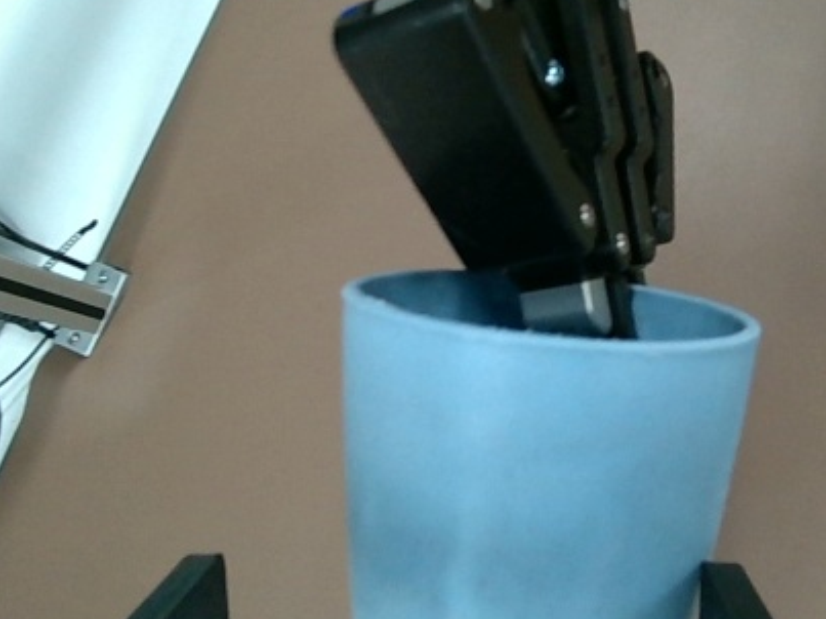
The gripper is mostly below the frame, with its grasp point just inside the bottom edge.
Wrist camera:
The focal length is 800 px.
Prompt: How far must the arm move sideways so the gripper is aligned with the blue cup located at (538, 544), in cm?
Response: 1.5 centimeters right

